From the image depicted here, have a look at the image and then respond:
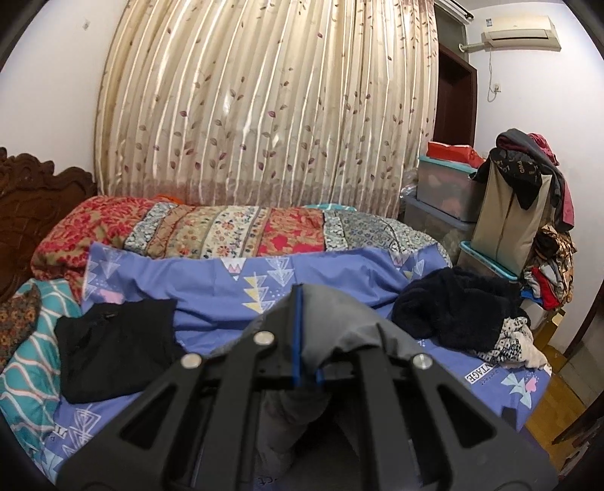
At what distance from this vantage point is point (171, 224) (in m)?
0.704

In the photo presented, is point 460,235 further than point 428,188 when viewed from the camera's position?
No

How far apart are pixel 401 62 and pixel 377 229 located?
1.258 meters

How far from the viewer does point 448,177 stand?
117.4 centimetres

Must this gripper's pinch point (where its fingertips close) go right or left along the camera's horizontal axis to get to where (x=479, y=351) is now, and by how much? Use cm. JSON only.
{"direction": "right", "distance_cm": 54.1}

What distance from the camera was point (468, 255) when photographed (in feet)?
3.138

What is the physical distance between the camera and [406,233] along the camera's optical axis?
99.0 cm

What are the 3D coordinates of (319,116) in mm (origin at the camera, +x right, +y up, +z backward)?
(89, 719, -1224)

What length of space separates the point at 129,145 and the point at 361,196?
1.504 meters

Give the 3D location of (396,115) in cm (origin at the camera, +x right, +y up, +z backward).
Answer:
(61.6, 83.9, -132.5)

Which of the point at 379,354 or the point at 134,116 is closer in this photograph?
the point at 379,354

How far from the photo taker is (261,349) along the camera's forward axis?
7.4 centimetres

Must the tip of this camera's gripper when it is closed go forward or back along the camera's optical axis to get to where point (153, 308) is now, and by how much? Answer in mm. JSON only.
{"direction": "forward", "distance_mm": 374}

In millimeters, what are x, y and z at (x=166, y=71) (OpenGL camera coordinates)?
(-764, 931, -866)

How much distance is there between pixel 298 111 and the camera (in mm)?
1188

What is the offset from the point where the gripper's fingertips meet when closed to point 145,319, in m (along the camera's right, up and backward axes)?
(-0.403, -0.166, -0.336)

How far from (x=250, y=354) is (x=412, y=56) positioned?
76.17 inches

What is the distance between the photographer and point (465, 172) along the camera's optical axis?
3.402 ft

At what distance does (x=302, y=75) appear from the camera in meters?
1.098

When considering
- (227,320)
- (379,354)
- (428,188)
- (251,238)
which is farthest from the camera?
(428,188)

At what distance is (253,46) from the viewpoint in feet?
3.095

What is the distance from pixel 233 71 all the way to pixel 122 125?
27.55 inches

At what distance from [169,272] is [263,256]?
12.16 inches

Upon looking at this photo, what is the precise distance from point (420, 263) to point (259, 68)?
1267 millimetres

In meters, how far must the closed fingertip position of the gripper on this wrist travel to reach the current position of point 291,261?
0.622

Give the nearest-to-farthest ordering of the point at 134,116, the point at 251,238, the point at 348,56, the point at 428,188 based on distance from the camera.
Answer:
the point at 251,238, the point at 134,116, the point at 348,56, the point at 428,188

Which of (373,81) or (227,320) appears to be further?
(373,81)
